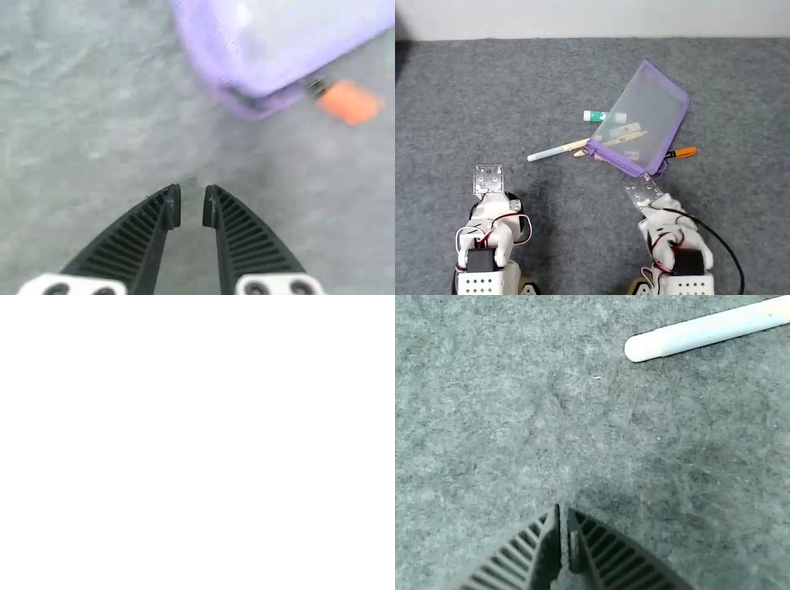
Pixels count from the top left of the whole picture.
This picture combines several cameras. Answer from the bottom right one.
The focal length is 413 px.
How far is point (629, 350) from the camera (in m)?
0.182
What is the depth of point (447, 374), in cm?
18.0
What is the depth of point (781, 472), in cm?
16.6
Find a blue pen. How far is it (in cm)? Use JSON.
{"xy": [760, 315], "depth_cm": 18.5}
